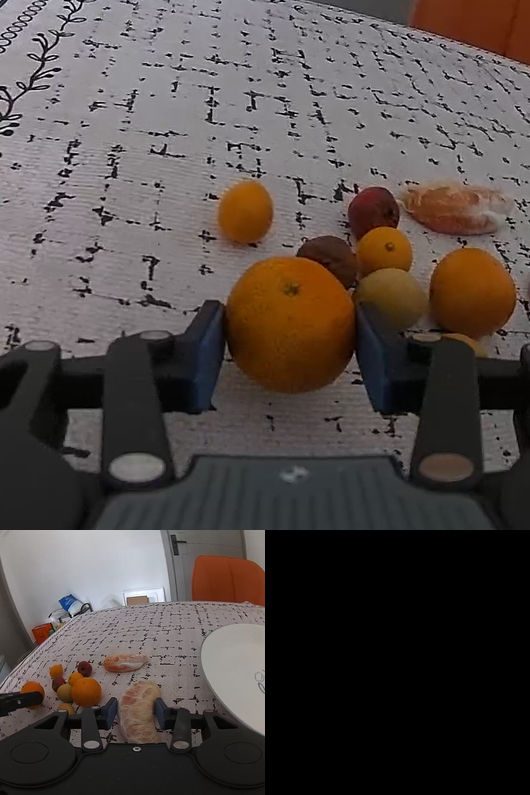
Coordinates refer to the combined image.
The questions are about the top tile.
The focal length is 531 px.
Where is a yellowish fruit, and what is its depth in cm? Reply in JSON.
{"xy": [394, 297], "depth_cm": 18.4}
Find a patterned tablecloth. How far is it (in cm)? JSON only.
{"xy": [86, 155], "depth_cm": 22.0}
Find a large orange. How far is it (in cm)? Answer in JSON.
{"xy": [291, 324], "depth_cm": 12.1}
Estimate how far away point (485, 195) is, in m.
0.255
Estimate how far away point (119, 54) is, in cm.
30.4
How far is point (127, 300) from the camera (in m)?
0.170
